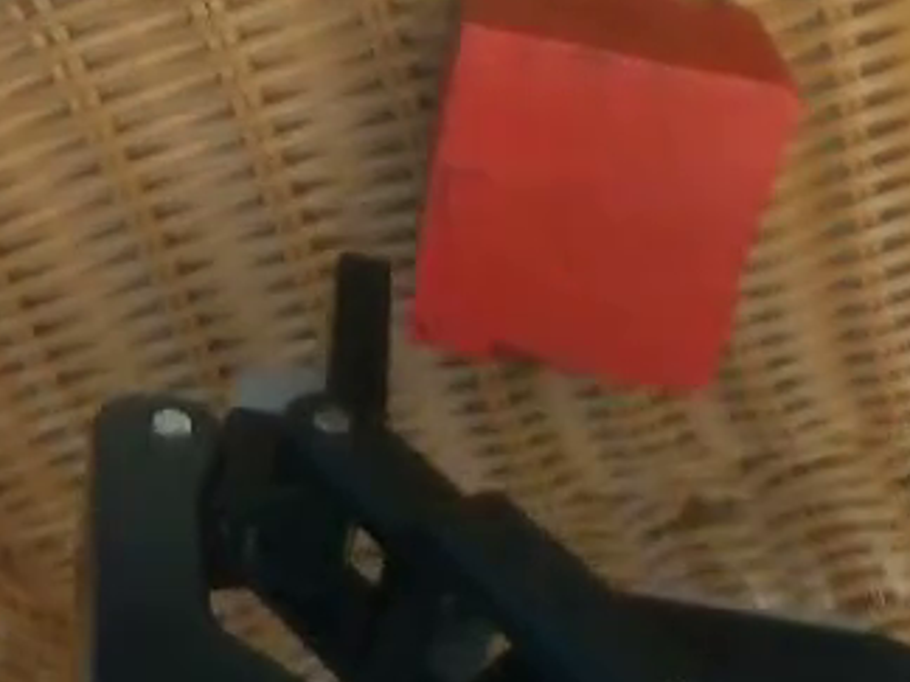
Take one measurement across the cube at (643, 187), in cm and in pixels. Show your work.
Real size: about 4.6 cm
Edges: (436, 148), (765, 210)
Size in pixels = sqrt((765 - 436)^2 + (210 - 148)^2) = 335 px
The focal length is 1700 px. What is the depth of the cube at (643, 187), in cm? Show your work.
Distance = focal length * real size / size in pixels = 1700 * 4.6 / 335 = 23.3 cm
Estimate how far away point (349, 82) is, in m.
0.287
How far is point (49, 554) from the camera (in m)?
0.344
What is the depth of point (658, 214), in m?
0.236
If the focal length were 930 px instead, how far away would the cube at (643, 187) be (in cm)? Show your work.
Distance = focal length * real size / size in pixels = 930 * 4.6 / 335 = 12.8 cm
